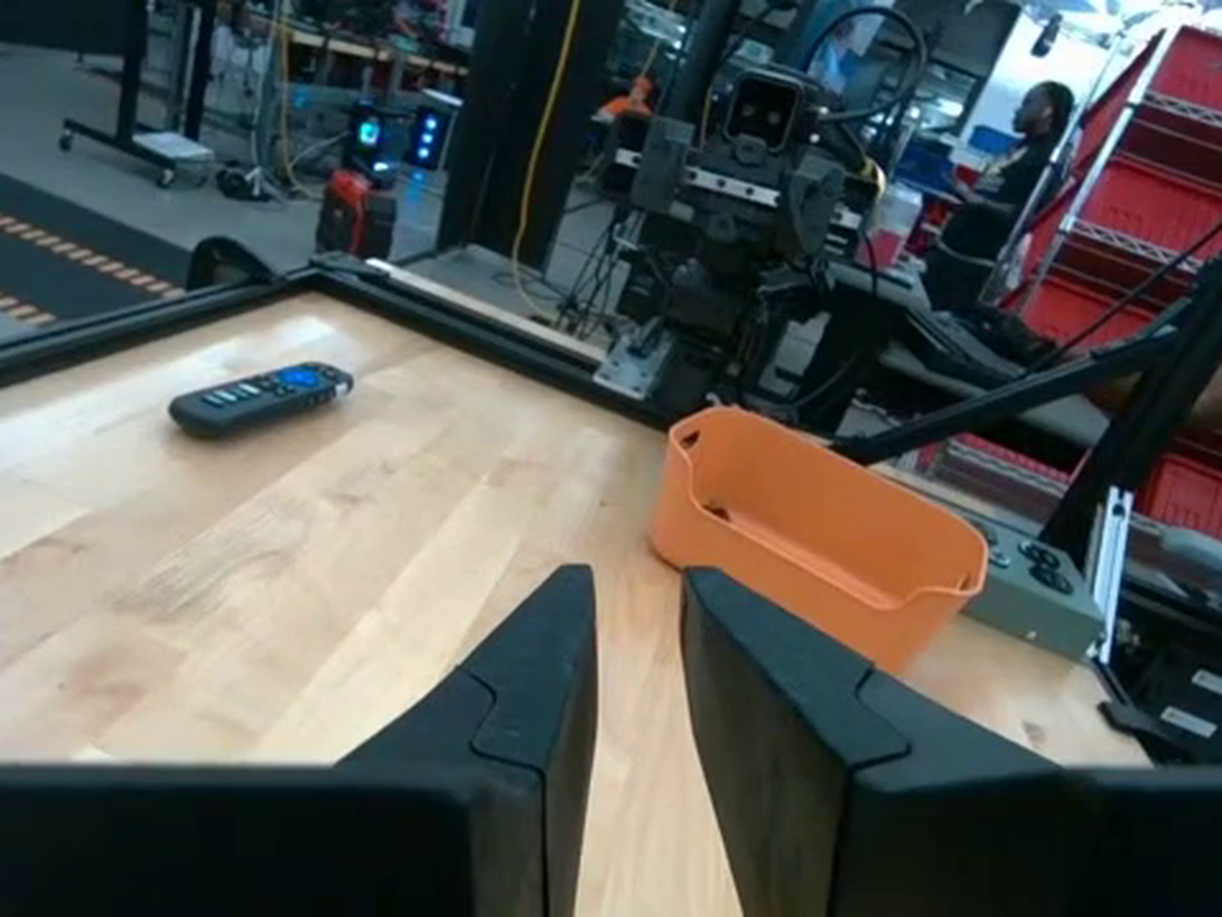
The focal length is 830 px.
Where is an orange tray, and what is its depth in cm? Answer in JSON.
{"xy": [777, 513], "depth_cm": 62.2}
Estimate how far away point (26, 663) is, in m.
0.303
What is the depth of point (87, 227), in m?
2.960
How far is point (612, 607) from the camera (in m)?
0.468
